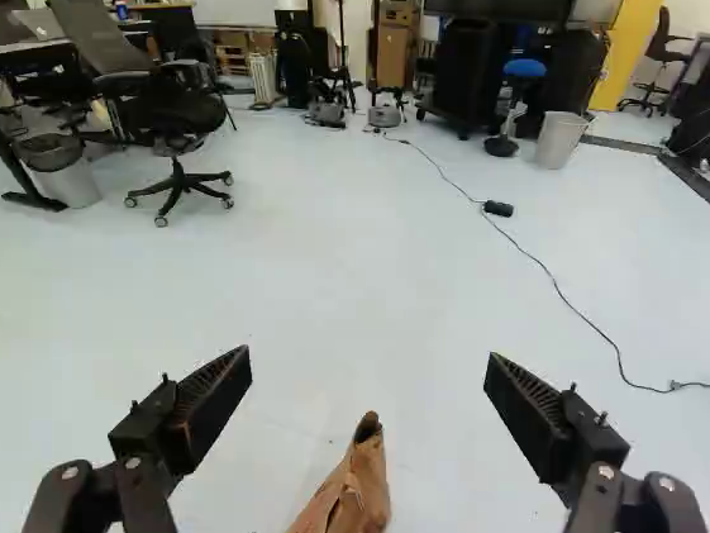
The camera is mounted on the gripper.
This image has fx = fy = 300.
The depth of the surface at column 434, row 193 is 2.3 metres.
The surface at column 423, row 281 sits 1.5 metres from the camera.
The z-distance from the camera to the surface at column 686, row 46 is 3.8 metres.
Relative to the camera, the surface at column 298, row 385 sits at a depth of 1.1 metres.
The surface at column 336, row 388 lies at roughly 1.1 metres from the camera.
